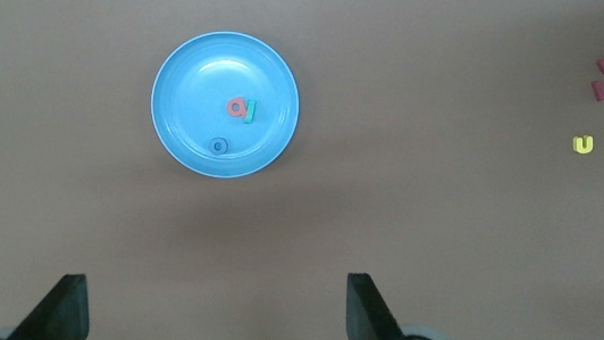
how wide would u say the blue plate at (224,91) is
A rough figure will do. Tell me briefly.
About 20 cm across.
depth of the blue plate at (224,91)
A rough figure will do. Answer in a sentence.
It's 61 cm away.
